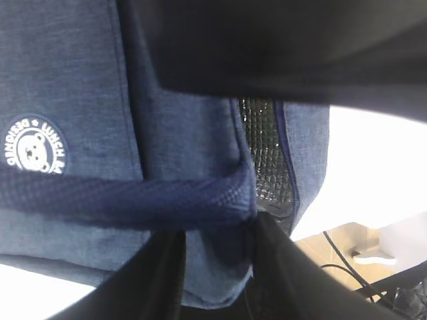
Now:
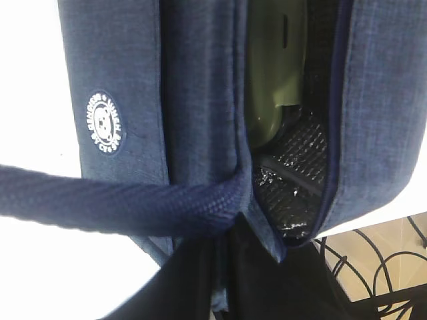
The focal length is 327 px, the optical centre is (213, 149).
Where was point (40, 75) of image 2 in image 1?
out of view
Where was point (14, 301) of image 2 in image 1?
out of view
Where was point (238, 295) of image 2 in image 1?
on the gripper
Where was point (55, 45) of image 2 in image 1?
out of view
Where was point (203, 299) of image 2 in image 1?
on the gripper
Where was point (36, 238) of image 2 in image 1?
out of view
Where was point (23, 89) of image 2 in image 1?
out of view
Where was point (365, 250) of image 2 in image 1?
hidden
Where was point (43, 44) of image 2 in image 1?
out of view
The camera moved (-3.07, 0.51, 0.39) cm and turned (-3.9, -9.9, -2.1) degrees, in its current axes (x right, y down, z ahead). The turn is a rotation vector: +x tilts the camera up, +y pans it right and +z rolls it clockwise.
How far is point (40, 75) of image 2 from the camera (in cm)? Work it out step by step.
In image 1: out of view, so can't triangulate
Depth ≈ 24.9 cm
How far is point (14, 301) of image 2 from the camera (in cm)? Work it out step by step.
In image 1: out of view, so can't triangulate
Depth ≈ 27.6 cm
